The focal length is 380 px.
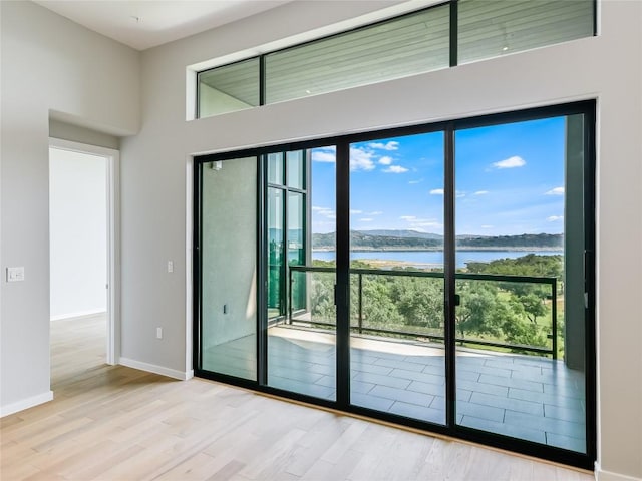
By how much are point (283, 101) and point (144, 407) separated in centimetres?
299

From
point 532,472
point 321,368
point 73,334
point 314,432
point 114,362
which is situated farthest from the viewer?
point 73,334

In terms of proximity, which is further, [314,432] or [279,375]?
[279,375]

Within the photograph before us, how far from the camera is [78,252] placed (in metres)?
7.32

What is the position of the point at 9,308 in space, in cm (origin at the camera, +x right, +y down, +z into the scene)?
(-265, 58, 324)

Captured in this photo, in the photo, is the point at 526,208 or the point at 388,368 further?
the point at 388,368

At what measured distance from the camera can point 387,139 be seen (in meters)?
3.09

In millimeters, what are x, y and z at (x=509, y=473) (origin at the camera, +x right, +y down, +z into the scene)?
(1177, 1459, 2383)

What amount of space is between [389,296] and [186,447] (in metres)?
1.87

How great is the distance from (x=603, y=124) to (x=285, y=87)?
2503 millimetres

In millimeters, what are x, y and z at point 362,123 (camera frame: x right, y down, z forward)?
(336, -943, 3074)

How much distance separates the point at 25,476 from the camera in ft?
7.72

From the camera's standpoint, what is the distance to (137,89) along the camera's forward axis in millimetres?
4344

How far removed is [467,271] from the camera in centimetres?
282

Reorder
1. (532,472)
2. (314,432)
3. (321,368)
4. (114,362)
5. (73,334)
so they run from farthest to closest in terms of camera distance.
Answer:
(73,334), (114,362), (321,368), (314,432), (532,472)

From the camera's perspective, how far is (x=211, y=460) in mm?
2533

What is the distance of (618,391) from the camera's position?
89.6 inches

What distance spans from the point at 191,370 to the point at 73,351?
2.04m

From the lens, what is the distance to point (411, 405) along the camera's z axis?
306 cm

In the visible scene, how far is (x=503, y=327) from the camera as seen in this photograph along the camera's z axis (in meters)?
2.73

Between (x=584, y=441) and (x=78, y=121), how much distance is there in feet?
16.8

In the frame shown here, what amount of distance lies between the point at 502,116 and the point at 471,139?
24 centimetres
